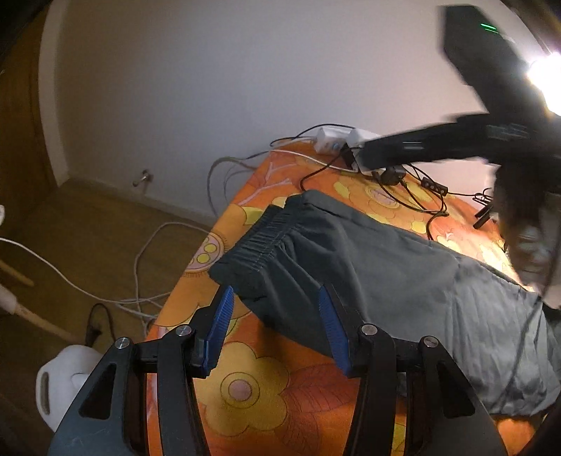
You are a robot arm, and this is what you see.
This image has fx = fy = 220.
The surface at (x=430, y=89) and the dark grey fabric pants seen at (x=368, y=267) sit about 0.413 meters from each other.
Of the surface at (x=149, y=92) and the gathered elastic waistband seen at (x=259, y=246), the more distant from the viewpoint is the surface at (x=149, y=92).
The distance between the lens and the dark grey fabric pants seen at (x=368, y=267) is 0.176 meters.
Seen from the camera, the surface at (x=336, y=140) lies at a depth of 0.344 meters.
